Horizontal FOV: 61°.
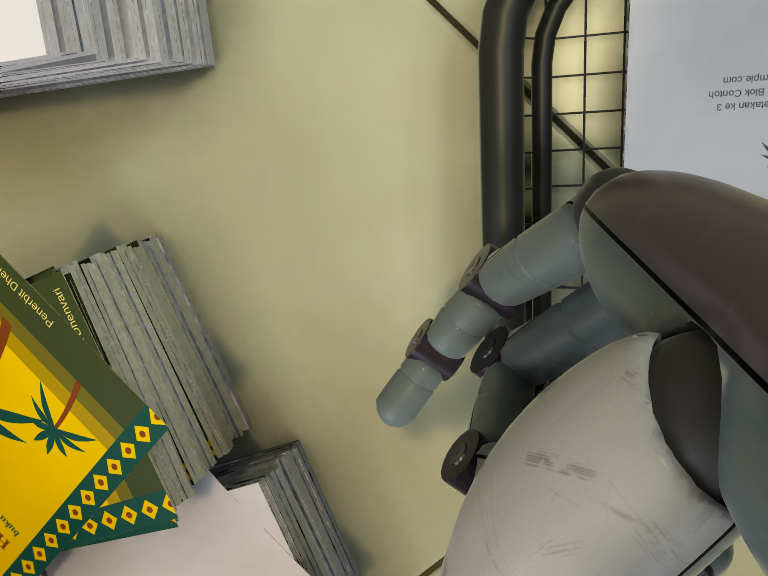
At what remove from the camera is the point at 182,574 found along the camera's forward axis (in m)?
0.305

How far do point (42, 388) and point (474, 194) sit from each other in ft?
0.632

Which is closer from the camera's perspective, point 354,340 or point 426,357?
point 426,357

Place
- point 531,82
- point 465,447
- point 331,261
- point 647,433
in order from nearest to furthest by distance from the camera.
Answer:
point 647,433, point 465,447, point 531,82, point 331,261

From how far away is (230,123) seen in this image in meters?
0.297

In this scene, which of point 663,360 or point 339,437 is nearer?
point 663,360

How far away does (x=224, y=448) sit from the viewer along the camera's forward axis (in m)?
0.303

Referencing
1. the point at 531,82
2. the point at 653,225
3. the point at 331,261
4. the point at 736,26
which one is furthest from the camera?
the point at 331,261

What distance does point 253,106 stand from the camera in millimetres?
291

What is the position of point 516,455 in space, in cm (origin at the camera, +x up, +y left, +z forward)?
(-2.3, -1.8, 8.9)

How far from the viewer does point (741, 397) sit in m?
0.070

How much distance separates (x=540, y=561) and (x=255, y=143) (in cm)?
24.7

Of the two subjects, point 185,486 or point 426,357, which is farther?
point 185,486

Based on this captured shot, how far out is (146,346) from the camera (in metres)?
0.280

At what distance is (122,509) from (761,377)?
25.6cm

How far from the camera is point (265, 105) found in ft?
0.950

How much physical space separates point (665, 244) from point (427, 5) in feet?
0.654

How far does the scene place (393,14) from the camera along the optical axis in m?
0.264

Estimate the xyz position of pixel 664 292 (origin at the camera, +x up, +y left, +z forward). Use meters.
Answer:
(-0.001, -0.038, 0.089)

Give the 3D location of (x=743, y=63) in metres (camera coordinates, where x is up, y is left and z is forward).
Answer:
(0.077, -0.124, 0.223)

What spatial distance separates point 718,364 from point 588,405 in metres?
0.016

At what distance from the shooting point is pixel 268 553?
0.944 feet

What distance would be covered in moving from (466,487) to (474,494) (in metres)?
0.058
